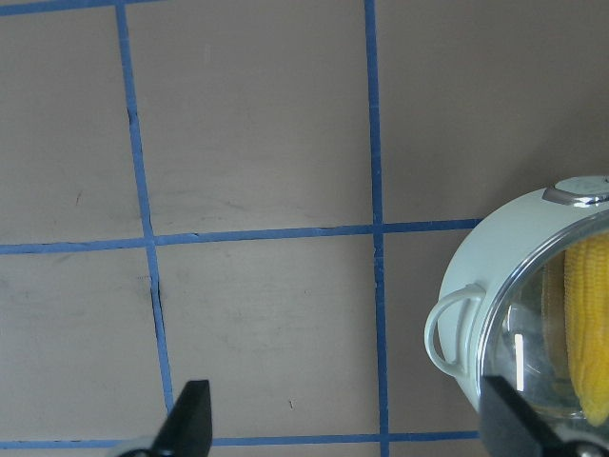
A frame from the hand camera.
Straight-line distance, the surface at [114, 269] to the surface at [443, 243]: 34.6 cm.
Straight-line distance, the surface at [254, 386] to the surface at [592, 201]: 36.9 cm.
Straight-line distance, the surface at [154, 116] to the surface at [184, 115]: 3.0 cm.
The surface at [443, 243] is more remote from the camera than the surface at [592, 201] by 12.2 cm.
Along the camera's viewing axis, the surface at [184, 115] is 43.6 cm out.
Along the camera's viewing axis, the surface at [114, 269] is 46.9 cm out.
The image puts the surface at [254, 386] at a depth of 48.5 cm.
